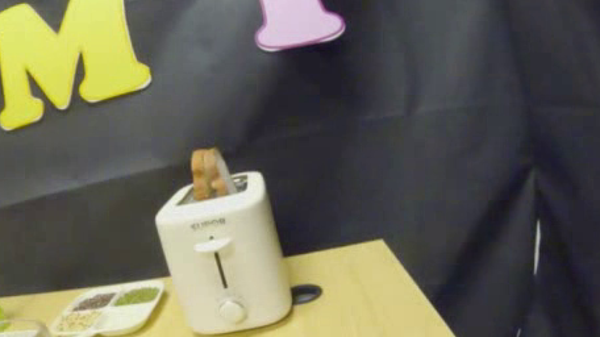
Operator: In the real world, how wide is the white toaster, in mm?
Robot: 116
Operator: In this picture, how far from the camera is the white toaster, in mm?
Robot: 410
